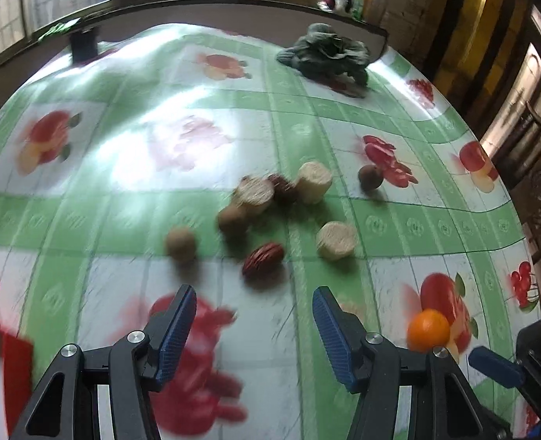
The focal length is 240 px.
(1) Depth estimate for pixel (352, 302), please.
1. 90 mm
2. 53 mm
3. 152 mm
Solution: 3
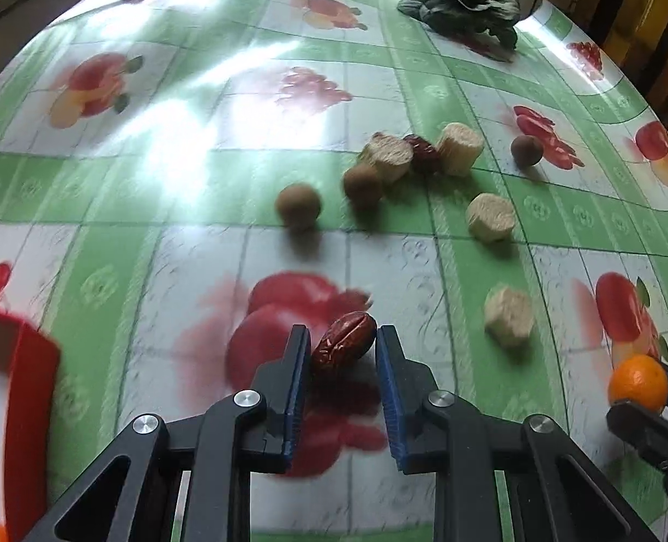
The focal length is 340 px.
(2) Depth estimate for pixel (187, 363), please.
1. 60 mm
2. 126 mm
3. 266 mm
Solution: 2
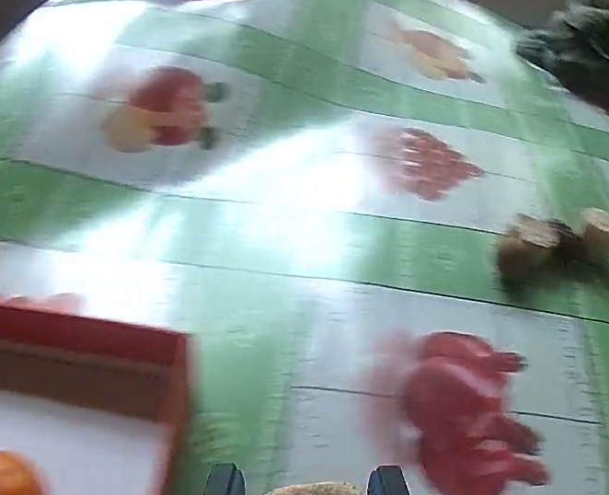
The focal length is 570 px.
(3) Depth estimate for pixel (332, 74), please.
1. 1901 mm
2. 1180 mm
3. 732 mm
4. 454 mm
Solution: 4
